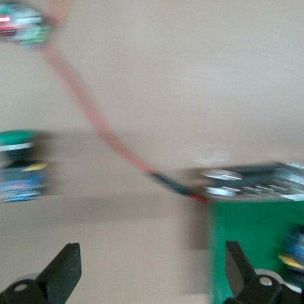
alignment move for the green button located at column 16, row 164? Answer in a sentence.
Go 15.9 centimetres to the left and 4.2 centimetres up.
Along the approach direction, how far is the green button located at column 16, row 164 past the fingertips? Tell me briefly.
About 10.9 centimetres.
